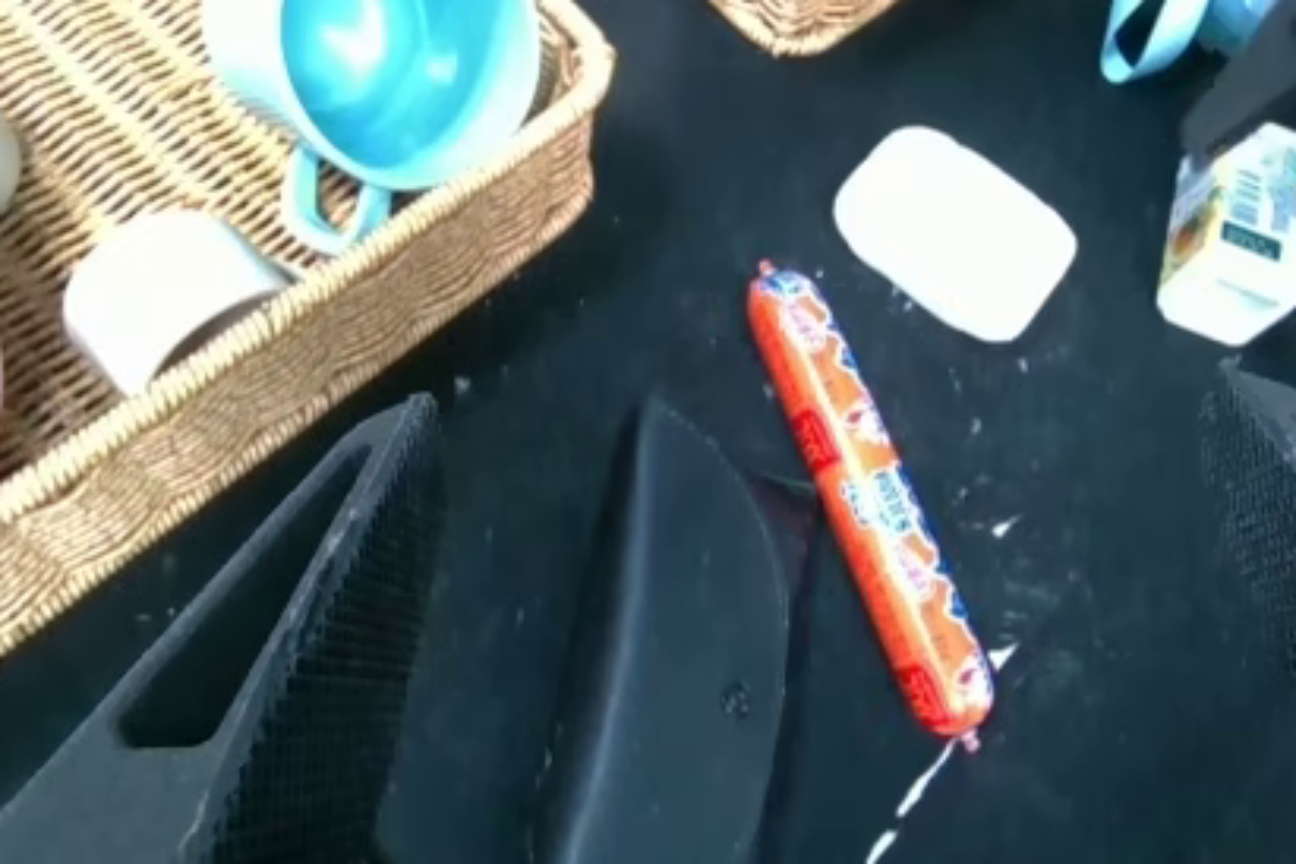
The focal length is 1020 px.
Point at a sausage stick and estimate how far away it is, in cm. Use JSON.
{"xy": [868, 502], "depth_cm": 32.5}
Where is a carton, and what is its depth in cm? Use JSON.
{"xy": [1240, 238], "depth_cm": 37.4}
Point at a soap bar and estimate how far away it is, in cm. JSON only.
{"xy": [957, 228], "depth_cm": 38.9}
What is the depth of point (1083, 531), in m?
0.363
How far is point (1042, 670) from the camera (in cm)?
34.1
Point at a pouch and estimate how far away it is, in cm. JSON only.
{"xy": [682, 707], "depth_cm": 28.1}
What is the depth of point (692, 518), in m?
0.298
